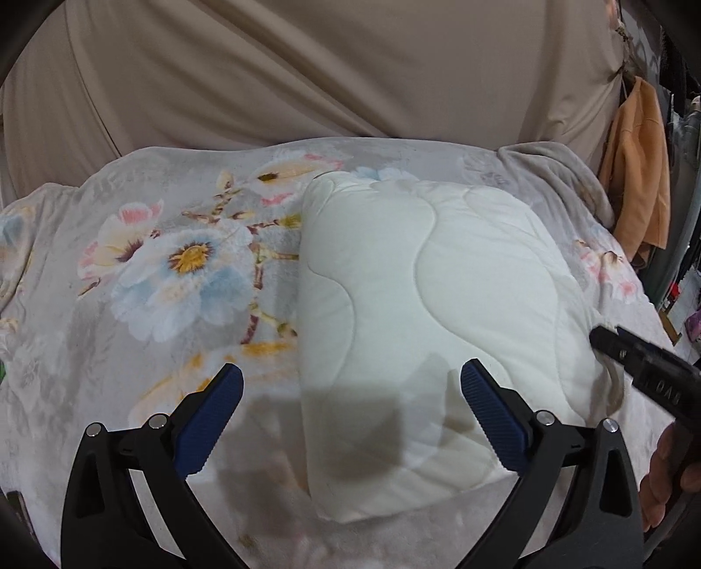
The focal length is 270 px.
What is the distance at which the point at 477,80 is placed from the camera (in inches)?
15.68

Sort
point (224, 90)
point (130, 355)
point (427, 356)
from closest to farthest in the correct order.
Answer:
1. point (427, 356)
2. point (130, 355)
3. point (224, 90)

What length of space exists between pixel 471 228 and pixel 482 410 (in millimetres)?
146

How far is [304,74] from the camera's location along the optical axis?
1.223ft

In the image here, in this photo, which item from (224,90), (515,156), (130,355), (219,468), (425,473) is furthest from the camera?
(515,156)

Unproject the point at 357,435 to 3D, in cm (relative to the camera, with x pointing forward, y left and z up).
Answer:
(12.5, -0.4, -7.6)

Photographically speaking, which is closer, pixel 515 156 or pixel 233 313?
pixel 233 313

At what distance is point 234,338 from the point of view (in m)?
0.246

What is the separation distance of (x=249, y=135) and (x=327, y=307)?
469mm

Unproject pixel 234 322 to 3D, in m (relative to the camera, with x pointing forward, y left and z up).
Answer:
(0.260, 0.119, -0.036)

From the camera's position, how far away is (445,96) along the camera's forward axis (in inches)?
17.17

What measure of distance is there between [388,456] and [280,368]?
0.141 meters

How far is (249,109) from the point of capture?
16.10 inches

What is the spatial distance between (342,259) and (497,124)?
60.4 centimetres

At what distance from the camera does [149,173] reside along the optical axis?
0.392 meters

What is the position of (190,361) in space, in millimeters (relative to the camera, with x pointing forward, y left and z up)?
(222, 153, -72)

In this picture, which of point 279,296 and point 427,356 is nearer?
point 427,356

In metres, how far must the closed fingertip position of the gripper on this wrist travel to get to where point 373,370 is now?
0.020

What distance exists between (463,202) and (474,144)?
478 millimetres

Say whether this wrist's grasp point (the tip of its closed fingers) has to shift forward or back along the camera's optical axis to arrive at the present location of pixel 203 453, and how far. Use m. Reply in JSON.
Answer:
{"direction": "back", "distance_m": 0.064}

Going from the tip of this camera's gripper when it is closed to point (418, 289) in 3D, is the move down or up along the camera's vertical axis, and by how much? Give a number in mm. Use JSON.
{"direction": "up", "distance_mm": 33}

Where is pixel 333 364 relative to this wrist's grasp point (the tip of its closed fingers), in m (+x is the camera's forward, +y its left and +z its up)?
(0.021, 0.009, -0.010)

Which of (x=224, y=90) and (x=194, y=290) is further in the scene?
(x=224, y=90)

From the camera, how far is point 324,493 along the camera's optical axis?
0.118 meters

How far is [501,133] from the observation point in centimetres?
51.5

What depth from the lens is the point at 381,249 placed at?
186mm

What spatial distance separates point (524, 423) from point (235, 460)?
0.205 metres
